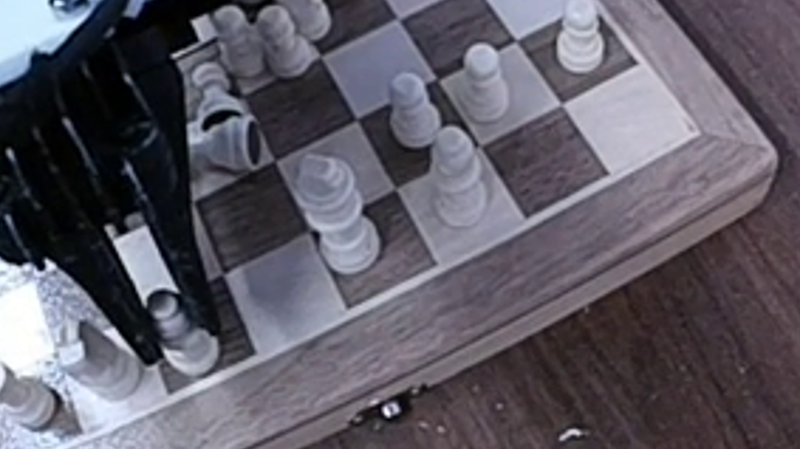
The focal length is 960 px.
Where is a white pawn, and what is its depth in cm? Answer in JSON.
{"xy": [416, 125], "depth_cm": 30.4}
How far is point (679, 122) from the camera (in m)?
0.29
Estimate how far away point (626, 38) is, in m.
0.31
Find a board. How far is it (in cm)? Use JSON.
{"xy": [623, 162], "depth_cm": 29.1}
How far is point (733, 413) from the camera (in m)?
0.26
